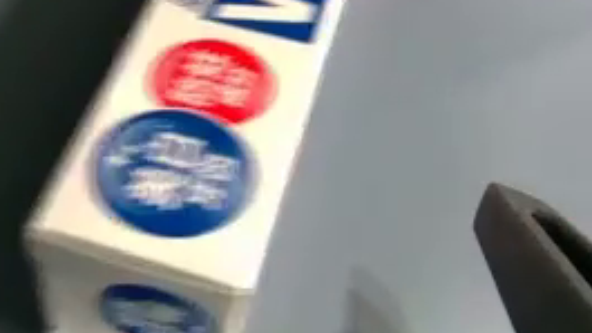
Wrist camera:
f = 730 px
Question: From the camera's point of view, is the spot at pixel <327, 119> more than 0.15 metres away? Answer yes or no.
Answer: Yes

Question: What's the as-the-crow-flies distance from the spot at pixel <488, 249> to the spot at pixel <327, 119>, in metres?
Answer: 0.073 metres

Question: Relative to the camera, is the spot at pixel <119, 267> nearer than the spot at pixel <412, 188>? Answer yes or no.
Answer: Yes

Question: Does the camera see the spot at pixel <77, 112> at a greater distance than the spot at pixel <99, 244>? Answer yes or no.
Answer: Yes

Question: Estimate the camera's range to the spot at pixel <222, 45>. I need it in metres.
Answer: 0.147 metres

